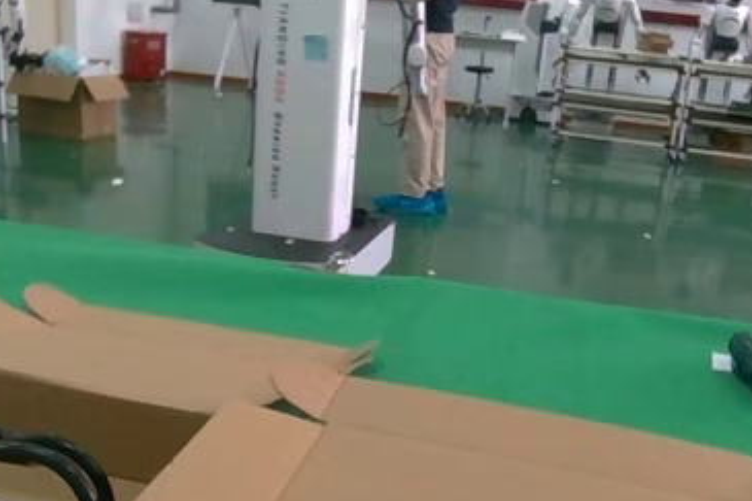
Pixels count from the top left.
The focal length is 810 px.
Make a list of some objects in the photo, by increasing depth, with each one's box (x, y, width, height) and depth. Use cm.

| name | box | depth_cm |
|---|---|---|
| metal shelf rack | [550, 45, 138, 106] | 585.7 |
| red box | [122, 31, 45, 51] | 629.2 |

